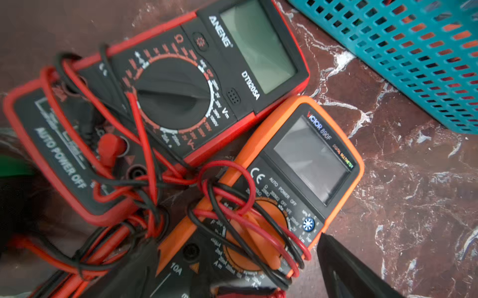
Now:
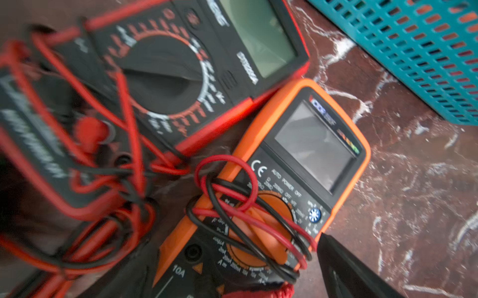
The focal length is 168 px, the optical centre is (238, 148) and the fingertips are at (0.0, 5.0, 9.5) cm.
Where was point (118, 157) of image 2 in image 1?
[133, 168]
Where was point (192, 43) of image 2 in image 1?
[199, 64]
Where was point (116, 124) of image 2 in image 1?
[131, 139]
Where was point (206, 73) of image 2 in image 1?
[212, 90]
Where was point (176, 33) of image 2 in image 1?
[185, 55]
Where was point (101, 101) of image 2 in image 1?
[119, 119]
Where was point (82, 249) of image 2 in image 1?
[98, 252]
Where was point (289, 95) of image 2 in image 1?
[288, 111]
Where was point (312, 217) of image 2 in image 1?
[306, 226]
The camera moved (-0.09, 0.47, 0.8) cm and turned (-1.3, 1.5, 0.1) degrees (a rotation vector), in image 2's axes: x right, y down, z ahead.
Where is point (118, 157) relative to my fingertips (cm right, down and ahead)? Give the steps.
Match in image 1: (133, 168)
Lens distortion: small
With the camera's turn undone = (133, 168) rotated by (1.3, -1.5, -0.1) degrees = (127, 165)
Disparity in x = 127 - 118 = 9 px, too small to triangulate
Depth by eye ≈ 8.4 cm
Right of the camera = (x - centre x) * depth / focal length = (118 - 238) * 8.4 / 168 = -6.0 cm
Down from the camera = (y - centre y) * depth / focal length = (157 - 148) * 8.4 / 168 = 0.5 cm
Offset = (right, down, depth) - fingertips = (-6.0, 0.5, 8.4) - (0.0, 5.0, 9.5) = (-6.0, -4.5, -1.1) cm
If I closed now, would that point be between the fingertips? no
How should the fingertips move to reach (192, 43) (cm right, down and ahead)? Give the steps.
Match in image 1: (199, 64)
Lens distortion: small, but non-square pixels can throw off triangulation
Depth by eye ≈ 10.2 cm
Right of the camera ≈ -2.8 cm
Down from the camera ≈ -6.0 cm
Offset = (right, down, depth) - fingertips = (-2.8, -6.0, 10.2) - (0.0, 5.0, 9.5) = (-2.8, -11.0, 0.7) cm
If I closed now, would that point be between the fingertips? no
